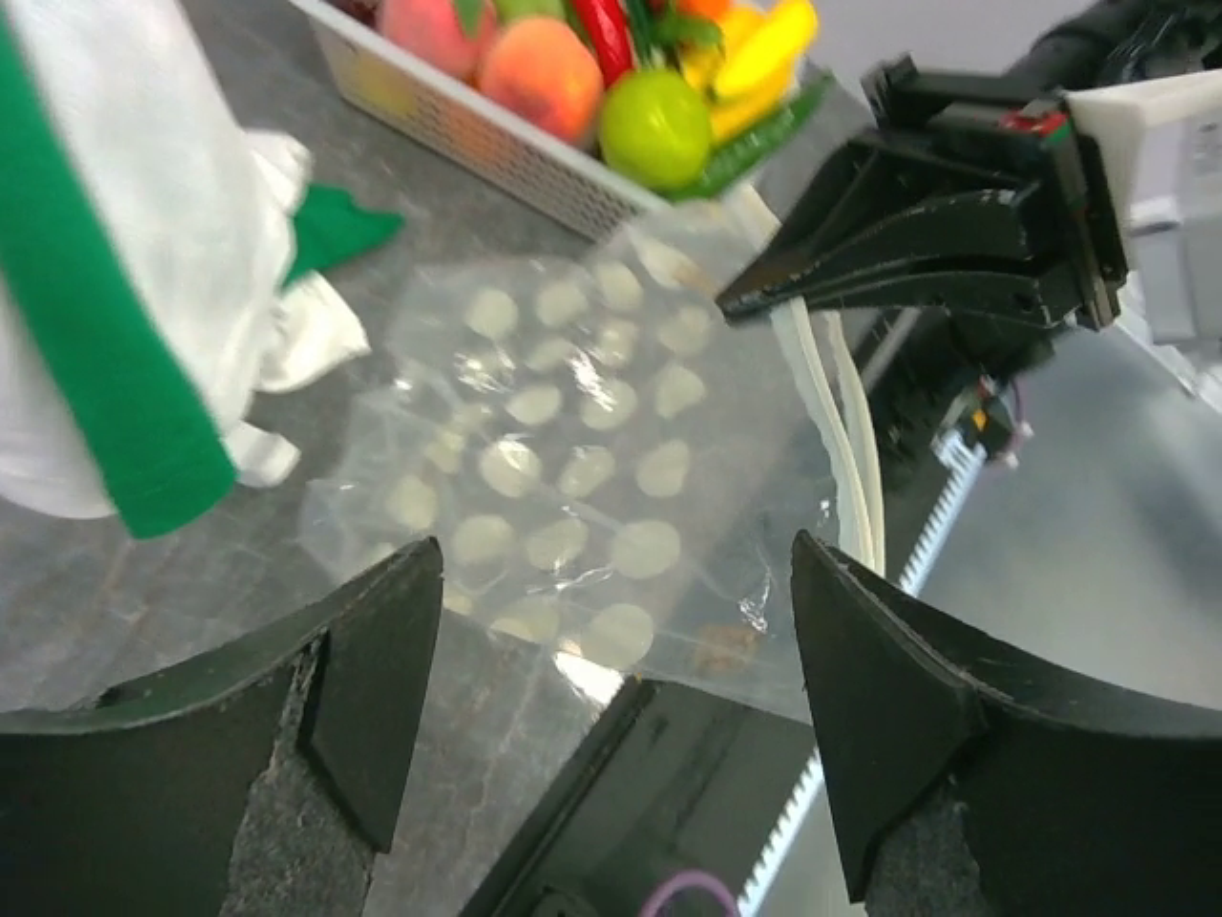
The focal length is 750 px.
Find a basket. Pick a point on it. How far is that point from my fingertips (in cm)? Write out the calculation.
Where the fingertips would meet: at (613, 555), depth ~ 14.9 cm
Basket: at (379, 77), depth ~ 52.0 cm
Forward = object depth - fingertip depth = 52.0 - 14.9 = 37.1 cm
Right of the fingertips ~ -16.8 cm
Down from the fingertips ~ -28.7 cm
Total distance = sqrt(forward**2 + right**2 + down**2) = sqrt(37.1**2 + (-16.8)**2 + (-28.7)**2) = 49.8 cm
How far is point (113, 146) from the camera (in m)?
0.171
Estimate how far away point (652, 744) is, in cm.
47.5
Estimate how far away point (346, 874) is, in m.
0.099
